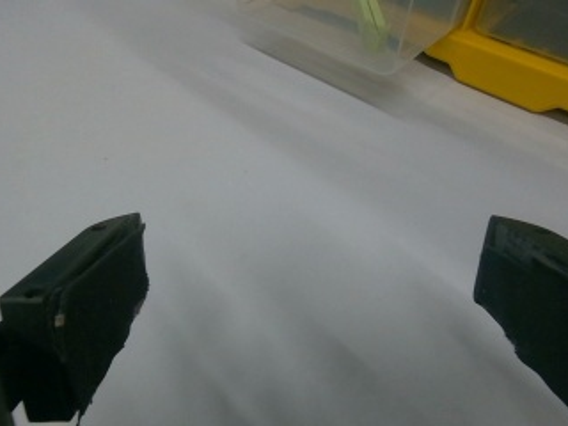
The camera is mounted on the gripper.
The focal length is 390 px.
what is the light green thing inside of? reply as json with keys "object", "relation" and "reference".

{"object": "light green thing", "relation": "in", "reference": "clear plastic container"}

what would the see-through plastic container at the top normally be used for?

it's normally used for storing small items.

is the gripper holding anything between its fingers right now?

no, there's nothing between the gripper's fingers.

Hey, which is nearer the camera, pixel column 77, row 268 or pixel column 268, row 144?

pixel column 77, row 268

camera to the drawer at column 357, row 29 distance pls

approx. 19.6 cm

What's nearer the camera in this picture, pixel column 350, row 155 or pixel column 286, row 93?

pixel column 350, row 155

How far is the drawer at column 357, row 29 away from pixel column 77, row 268?

approx. 18.2 cm

